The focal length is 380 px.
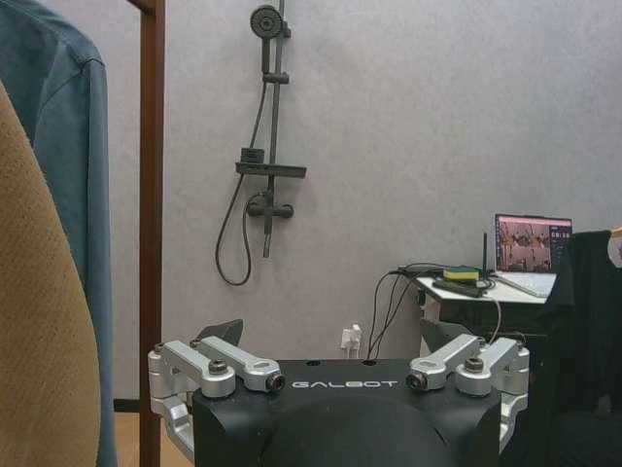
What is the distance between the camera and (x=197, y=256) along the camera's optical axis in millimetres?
1645

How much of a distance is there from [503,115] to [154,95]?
1439 mm

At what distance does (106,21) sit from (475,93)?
1541 millimetres

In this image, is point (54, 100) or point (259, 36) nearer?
point (54, 100)

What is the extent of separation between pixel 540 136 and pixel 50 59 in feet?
5.925

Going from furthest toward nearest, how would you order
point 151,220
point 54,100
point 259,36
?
1. point 259,36
2. point 151,220
3. point 54,100

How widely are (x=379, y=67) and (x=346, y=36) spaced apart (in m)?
0.185

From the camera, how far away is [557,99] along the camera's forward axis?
163.8cm

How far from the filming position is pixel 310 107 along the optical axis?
62.76 inches

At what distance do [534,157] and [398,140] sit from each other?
60.6 centimetres

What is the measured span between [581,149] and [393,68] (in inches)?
35.78

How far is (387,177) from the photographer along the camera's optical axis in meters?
1.646

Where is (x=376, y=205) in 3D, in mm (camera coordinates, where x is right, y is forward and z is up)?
(276, 1659, 143)

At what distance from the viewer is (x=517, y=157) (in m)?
1.661

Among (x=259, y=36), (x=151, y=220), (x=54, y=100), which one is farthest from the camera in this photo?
(x=259, y=36)

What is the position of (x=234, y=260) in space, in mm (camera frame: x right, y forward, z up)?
(-337, 1656, -92)

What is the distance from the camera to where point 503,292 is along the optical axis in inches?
50.81

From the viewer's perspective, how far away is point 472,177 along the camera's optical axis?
1664mm

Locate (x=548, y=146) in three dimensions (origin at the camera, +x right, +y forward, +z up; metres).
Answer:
(1.032, 1.662, 0.405)

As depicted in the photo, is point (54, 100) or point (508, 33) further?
point (508, 33)

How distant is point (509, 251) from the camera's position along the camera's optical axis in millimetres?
1489

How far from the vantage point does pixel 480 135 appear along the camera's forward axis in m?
1.642

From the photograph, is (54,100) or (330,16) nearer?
(54,100)
